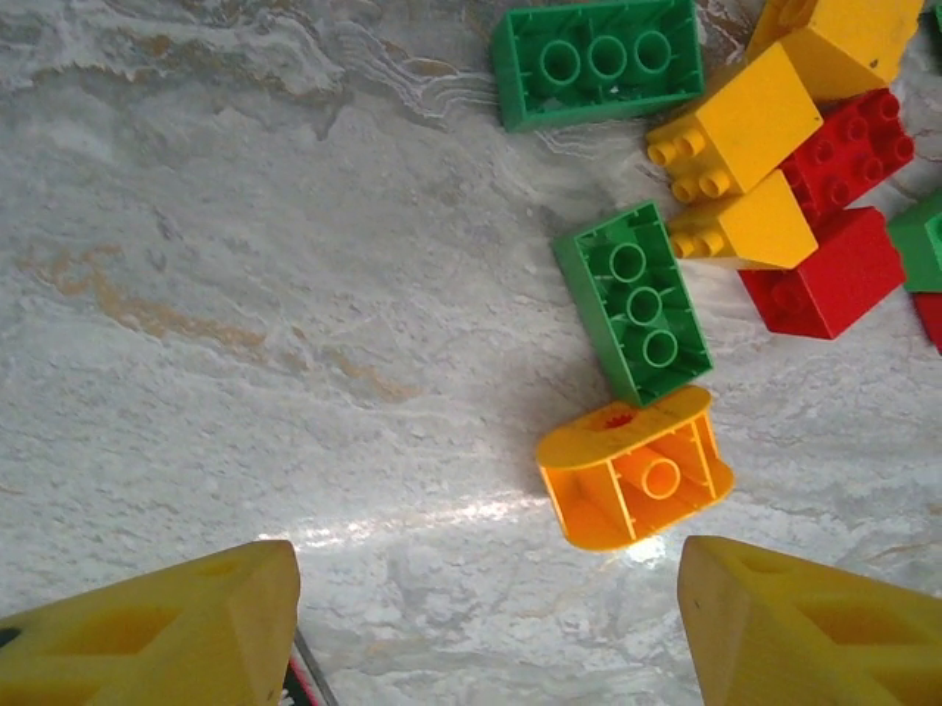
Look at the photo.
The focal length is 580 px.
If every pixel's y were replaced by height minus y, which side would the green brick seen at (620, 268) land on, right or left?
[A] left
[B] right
B
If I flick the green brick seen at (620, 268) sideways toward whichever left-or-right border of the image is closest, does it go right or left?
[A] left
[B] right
B
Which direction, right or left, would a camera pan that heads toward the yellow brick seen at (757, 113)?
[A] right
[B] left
A
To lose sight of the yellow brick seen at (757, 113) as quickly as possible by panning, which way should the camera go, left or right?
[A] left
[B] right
A
